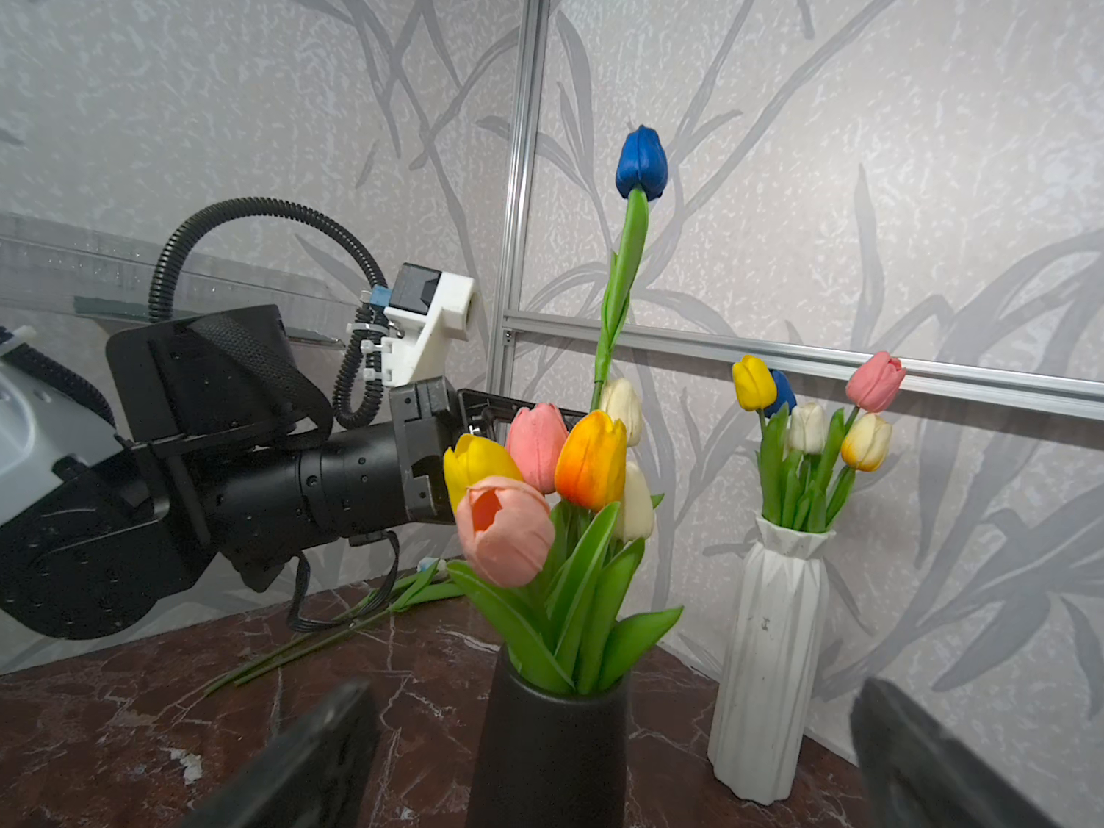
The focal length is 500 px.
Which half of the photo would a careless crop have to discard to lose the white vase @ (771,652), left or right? right
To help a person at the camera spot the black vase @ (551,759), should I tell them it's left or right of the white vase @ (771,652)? left
